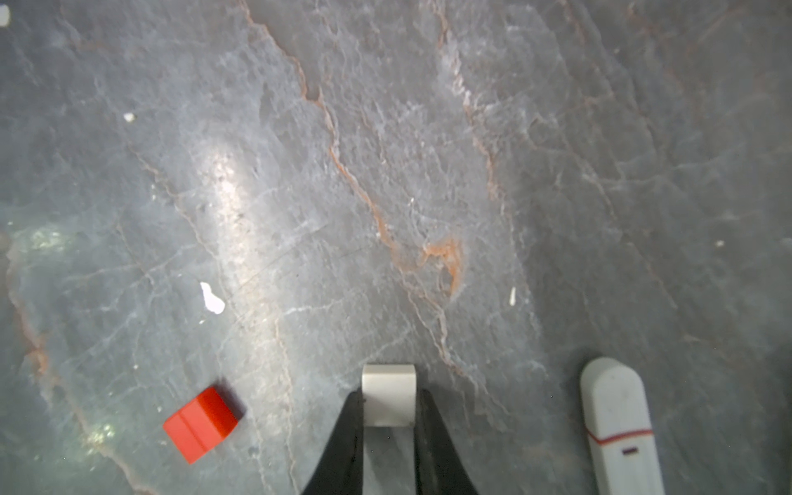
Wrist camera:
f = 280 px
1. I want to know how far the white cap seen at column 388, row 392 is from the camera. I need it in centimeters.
Its depth is about 9.1 centimeters.
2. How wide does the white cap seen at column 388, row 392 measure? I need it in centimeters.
My estimate is 1.8 centimeters.
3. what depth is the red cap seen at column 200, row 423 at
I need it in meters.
0.091 meters or so.
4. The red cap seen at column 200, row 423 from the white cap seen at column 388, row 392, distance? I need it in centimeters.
Close to 6.3 centimeters.
